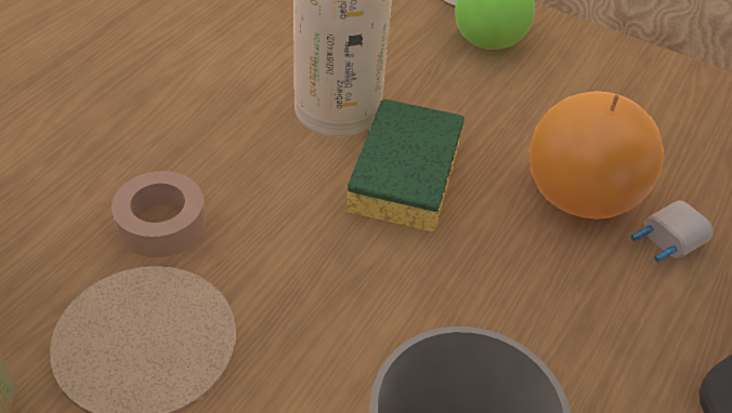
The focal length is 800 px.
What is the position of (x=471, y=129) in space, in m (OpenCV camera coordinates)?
(0.074, -0.054, 0.564)

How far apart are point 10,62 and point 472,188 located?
1.144 feet

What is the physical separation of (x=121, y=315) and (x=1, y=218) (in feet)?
0.37

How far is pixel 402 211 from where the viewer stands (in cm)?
48.8

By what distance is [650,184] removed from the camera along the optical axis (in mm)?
476

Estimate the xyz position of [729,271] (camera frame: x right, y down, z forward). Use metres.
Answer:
(0.220, 0.040, 0.489)

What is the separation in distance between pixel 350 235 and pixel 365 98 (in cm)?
9.9

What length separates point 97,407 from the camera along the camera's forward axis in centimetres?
39.8

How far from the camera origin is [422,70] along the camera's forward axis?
1.989ft

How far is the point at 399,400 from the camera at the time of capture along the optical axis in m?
0.38

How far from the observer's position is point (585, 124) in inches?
18.39

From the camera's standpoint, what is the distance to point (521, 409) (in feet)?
1.21

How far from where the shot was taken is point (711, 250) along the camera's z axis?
0.50 meters

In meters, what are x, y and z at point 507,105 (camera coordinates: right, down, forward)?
(0.102, -0.073, 0.584)

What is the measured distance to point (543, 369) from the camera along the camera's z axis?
34.1 centimetres
